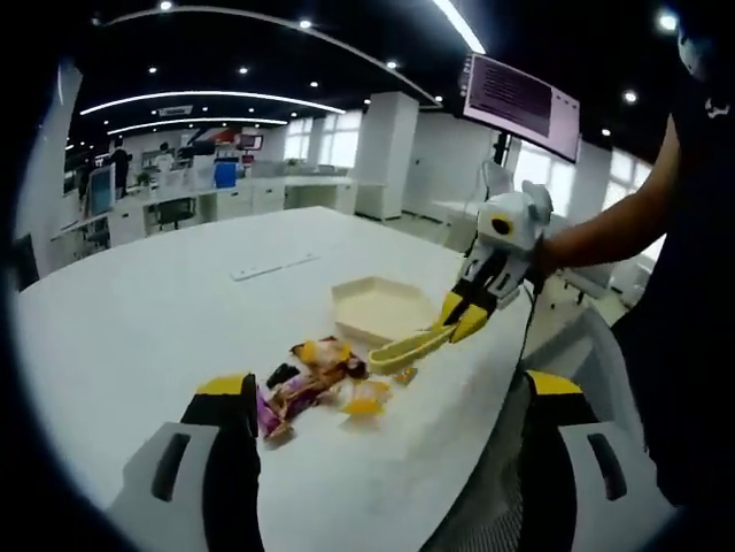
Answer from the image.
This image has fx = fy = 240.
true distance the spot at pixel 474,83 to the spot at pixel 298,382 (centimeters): 108
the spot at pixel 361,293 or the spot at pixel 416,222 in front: spot at pixel 361,293
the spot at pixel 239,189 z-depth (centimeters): 198
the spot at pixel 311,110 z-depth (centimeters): 528
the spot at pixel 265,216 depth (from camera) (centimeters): 104
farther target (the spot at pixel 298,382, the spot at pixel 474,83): spot at pixel 474,83
